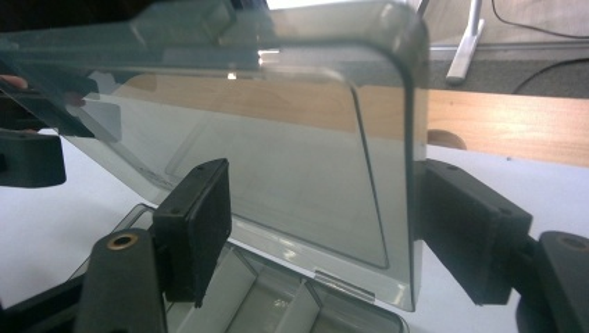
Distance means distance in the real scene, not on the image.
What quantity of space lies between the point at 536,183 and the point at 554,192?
0.40 inches

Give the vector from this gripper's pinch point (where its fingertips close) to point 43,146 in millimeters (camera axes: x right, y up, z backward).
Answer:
(-116, 15, -17)

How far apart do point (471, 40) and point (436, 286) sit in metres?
1.53

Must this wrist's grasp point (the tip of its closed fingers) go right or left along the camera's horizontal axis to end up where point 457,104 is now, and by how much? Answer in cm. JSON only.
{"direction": "right", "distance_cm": 15.0}

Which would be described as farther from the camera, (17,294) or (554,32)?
(554,32)

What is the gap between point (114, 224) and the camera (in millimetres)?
280

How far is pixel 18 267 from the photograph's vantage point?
0.902 ft

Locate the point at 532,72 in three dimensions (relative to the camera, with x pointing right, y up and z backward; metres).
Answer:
(0.964, 0.376, -1.209)

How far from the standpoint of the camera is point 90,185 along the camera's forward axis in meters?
0.33

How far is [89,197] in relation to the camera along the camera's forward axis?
31.7 cm

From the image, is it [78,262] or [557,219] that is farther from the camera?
[78,262]

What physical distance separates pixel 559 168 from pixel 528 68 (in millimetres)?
1362

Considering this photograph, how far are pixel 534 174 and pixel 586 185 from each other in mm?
26

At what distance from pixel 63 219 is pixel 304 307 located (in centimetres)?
28.3

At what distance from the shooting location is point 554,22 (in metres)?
1.38

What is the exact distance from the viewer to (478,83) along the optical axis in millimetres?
1246

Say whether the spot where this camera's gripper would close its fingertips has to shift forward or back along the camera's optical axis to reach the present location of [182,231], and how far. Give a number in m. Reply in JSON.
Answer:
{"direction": "back", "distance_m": 0.053}

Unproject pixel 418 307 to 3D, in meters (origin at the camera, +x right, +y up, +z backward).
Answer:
(0.070, -0.079, -0.168)

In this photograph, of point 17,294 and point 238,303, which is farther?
point 17,294

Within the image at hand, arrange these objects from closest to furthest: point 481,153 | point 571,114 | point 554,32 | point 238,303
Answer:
point 238,303, point 481,153, point 571,114, point 554,32

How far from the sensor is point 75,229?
29.0 centimetres

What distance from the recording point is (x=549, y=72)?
46.71 inches

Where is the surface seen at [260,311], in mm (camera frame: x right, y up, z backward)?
(-21, -91, -188)

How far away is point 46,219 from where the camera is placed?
1.022 ft

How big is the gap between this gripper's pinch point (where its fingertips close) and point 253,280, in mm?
115

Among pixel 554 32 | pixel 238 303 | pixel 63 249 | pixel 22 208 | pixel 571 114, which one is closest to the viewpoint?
pixel 238 303
